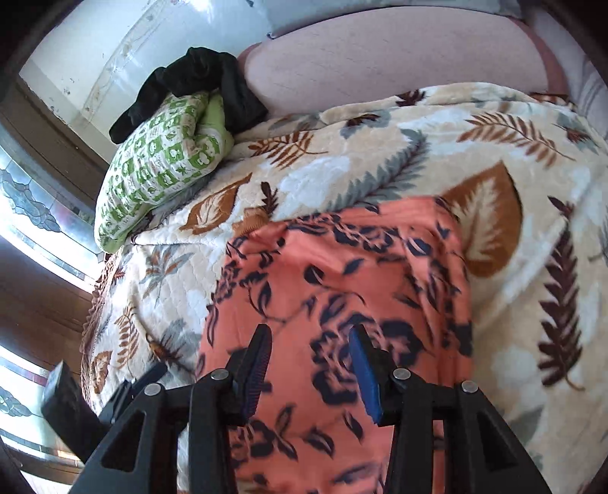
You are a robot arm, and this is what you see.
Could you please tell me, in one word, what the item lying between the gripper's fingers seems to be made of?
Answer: Fabric
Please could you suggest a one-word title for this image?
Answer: Bedding
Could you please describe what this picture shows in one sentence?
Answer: A black two-fingered gripper is held over a folded coral cloth with a dark floral pattern, which lies on a cream leaf-print blanket with a green and white patterned pillow and a black cloth near the top left.
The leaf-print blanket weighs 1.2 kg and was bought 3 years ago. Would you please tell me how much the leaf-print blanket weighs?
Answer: 1.2 kg
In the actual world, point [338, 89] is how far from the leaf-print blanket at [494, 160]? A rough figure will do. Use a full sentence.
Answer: The leaf-print blanket at [494, 160] lies at a distance from point [338, 89] of about 29 cm.
